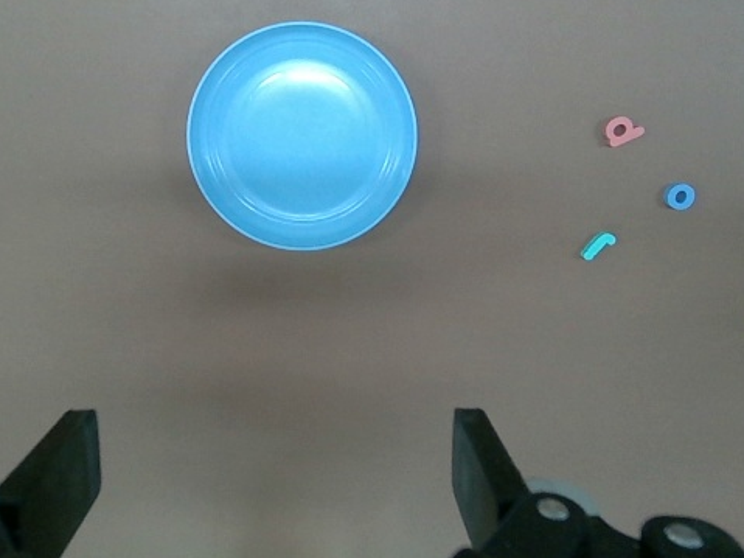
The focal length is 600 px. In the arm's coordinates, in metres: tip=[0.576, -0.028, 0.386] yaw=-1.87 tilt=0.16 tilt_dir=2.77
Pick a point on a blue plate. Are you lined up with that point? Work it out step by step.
Blue plate: pixel (300, 136)
Where the gripper would land: (307, 159)
Gap right in the image ≈ -0.006 m
Gap up in the image ≈ 0.021 m
Image right, in the arm's axes = (cos(yaw), sin(yaw)) = (cos(-1.87), sin(-1.87)) = (-0.295, -0.956)
Image up, in the arm's axes = (-sin(yaw), cos(yaw)) = (0.956, -0.295)
Move = gap right × image right + gap up × image up = -0.006 × (-0.295, -0.956) + 0.021 × (0.956, -0.295) = (0.022, 0.000) m
Target = tip + move = (0.576, -0.028) + (0.022, 0.000) = (0.598, -0.028) m
Distance to move = √(0.022² + 0.000²) = 0.022 m
Lined up (within 0.02 m)? 0.022 ≥ 0.02, so no
